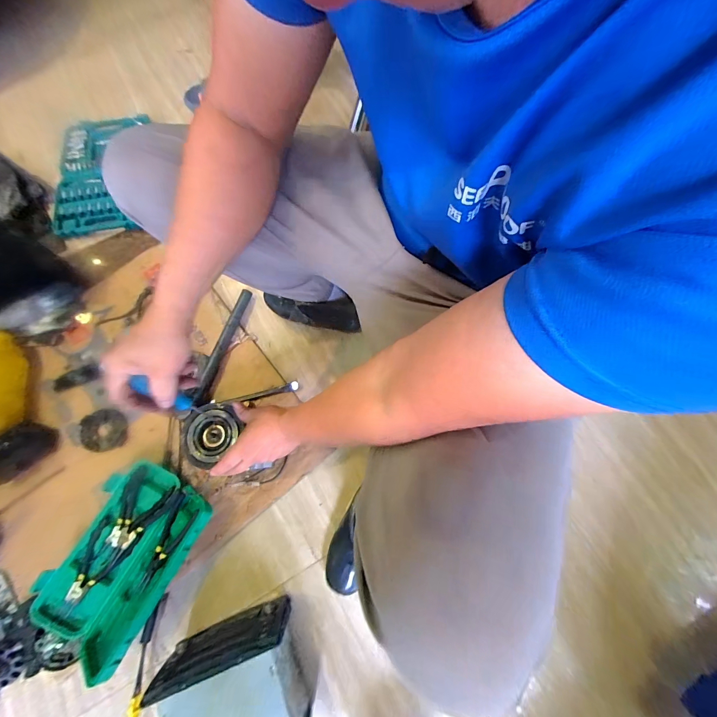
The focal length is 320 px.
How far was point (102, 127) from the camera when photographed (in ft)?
3.406

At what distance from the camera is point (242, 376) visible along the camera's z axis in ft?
2.389

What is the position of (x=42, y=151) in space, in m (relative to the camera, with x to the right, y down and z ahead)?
(-1.069, -0.699, 1.077)

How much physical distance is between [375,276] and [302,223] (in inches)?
4.45

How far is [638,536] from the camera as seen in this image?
0.673 m

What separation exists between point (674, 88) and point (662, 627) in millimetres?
927

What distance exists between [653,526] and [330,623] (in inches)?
27.52

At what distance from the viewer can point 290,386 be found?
72.1cm

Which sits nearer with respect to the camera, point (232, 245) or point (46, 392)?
point (232, 245)

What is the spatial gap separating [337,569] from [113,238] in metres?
1.018

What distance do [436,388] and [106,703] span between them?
2.781ft

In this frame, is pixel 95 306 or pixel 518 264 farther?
pixel 95 306

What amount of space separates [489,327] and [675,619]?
34.56 inches

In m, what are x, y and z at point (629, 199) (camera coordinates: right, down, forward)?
(0.094, -0.055, 0.110)

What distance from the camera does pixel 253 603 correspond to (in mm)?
613

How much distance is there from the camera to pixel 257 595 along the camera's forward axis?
62.0 cm

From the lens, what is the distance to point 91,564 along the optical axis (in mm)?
582

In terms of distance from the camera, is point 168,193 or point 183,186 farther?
point 168,193

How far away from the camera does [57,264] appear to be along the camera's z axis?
895mm

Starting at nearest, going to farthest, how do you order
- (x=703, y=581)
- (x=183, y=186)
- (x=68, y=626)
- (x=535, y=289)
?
(x=535, y=289), (x=183, y=186), (x=68, y=626), (x=703, y=581)

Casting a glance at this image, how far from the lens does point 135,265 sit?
87.3cm

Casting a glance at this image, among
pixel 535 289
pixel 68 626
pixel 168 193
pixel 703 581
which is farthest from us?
pixel 703 581

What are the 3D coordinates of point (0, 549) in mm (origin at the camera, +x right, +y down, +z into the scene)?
(-717, 383, 638)
